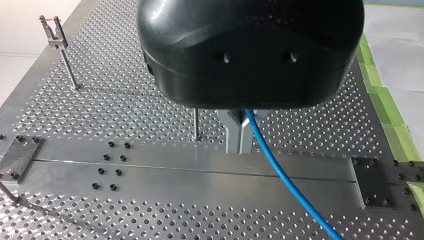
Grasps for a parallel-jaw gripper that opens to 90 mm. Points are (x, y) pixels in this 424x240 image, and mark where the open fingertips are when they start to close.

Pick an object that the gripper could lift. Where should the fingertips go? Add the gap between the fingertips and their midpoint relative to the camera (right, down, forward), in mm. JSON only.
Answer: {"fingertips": [[40, 26], [72, 33]], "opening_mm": 74, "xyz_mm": [-301, -188, 577]}

